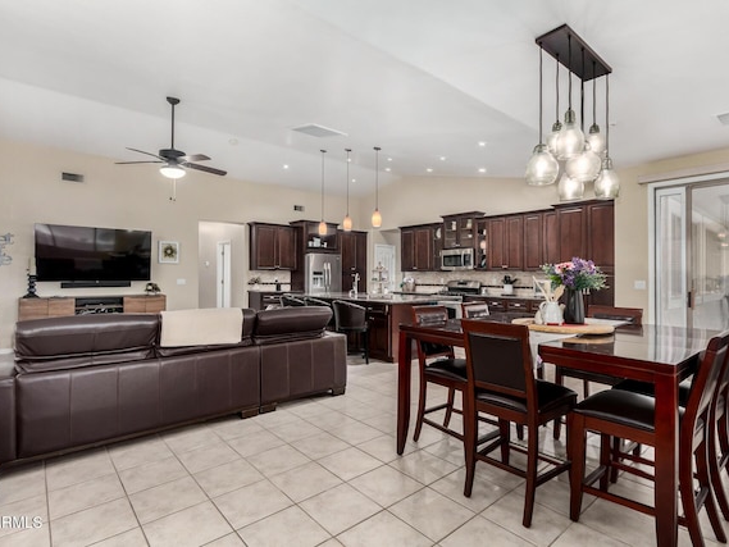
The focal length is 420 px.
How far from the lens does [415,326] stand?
2.89 metres

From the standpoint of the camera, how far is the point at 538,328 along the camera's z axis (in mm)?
2685

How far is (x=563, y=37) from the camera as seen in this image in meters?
2.70

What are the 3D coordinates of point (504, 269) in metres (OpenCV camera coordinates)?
(2.55, -0.07, 7.61)

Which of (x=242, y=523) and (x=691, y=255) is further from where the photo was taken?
(x=691, y=255)

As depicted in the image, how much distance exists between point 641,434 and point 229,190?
8.40 m

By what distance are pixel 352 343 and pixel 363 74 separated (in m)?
3.87

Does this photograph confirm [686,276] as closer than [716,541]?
No

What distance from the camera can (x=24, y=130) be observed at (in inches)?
243

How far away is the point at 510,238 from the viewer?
7.50 metres

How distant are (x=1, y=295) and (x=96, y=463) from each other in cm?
546

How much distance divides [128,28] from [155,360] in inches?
108

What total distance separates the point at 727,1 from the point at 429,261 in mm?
6768

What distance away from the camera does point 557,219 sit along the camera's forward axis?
6.80m

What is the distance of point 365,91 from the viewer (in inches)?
171

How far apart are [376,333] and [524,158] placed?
3438 mm

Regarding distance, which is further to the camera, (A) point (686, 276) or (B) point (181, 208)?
(B) point (181, 208)

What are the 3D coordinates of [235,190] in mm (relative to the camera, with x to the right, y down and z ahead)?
(-2757, -1773, 8822)

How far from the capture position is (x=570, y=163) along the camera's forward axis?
261 centimetres

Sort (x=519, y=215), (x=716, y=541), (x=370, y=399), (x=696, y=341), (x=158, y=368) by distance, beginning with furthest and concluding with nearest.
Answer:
1. (x=519, y=215)
2. (x=370, y=399)
3. (x=158, y=368)
4. (x=696, y=341)
5. (x=716, y=541)

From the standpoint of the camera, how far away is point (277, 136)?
6396mm

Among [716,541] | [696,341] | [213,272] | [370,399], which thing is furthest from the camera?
[213,272]

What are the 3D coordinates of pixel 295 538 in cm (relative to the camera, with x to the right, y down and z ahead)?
(-32, 121, 190)
